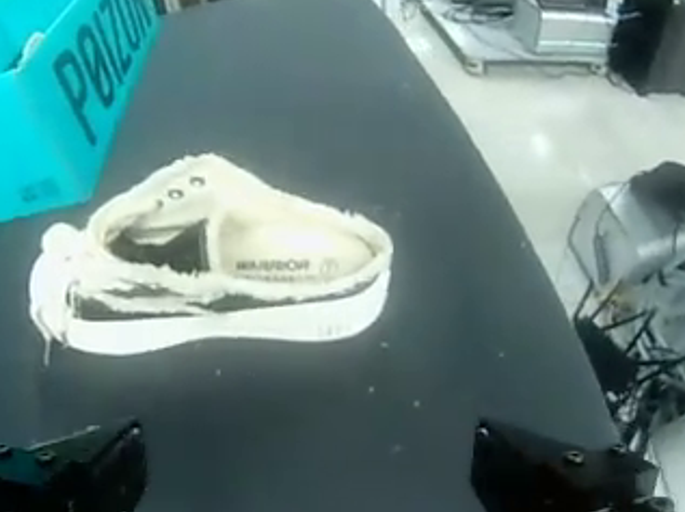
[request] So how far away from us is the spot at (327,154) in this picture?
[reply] 41.8cm.
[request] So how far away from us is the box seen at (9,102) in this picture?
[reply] 27.5cm.
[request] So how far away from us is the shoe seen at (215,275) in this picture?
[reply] 22.9cm.
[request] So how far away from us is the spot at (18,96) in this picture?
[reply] 27.4cm.
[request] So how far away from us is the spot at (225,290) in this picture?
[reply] 23.4cm.
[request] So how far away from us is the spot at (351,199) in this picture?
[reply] 38.2cm.
